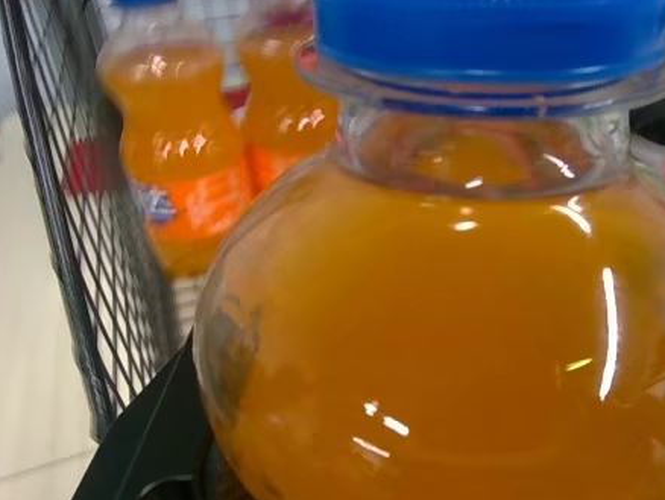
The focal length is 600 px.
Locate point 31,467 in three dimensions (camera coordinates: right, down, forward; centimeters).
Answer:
(-12.9, 9.4, 26.9)

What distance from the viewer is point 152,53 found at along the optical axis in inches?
11.16

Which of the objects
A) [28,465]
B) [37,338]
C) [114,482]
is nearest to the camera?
[114,482]

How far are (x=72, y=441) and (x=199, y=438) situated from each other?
242 mm

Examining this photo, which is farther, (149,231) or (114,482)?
(149,231)

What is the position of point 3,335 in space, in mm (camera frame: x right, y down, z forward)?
(-175, 45, 335)

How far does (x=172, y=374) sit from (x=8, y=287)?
1.095 feet

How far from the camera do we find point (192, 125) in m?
0.297

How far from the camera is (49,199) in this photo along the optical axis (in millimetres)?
132

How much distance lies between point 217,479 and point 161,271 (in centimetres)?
29.8

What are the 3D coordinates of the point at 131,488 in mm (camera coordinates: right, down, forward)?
(-21, 24, 64)

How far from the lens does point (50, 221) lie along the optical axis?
131mm

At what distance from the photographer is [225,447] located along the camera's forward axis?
0.065m

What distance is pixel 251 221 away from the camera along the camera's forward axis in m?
0.074

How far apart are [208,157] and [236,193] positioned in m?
0.026

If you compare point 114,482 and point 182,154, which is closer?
point 114,482

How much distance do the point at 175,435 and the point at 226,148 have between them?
0.255 meters

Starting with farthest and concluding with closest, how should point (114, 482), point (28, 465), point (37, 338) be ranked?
point (37, 338) > point (28, 465) > point (114, 482)

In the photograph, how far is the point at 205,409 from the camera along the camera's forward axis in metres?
0.069

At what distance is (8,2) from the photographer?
0.465 feet

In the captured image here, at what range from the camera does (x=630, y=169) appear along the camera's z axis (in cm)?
6.5

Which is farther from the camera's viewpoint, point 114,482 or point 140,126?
point 140,126

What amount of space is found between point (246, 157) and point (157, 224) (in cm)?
5.8
